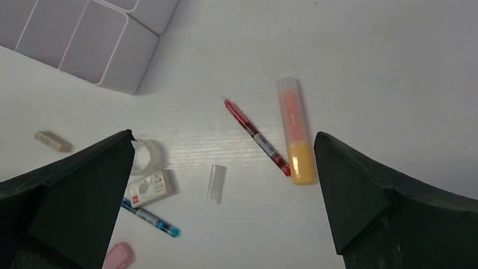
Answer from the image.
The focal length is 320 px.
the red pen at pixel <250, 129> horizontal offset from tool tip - 2.3 cm to the right.
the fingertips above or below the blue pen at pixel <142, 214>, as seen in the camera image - Above.
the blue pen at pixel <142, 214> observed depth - 39.2 cm.
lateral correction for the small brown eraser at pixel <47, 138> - Left.
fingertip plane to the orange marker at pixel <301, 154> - 9.1 cm.
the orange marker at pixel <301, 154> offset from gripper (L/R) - 7.5 cm to the right.
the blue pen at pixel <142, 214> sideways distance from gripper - 10.9 cm to the left.
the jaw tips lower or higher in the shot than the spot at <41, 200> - Higher.
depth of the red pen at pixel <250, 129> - 36.8 cm.
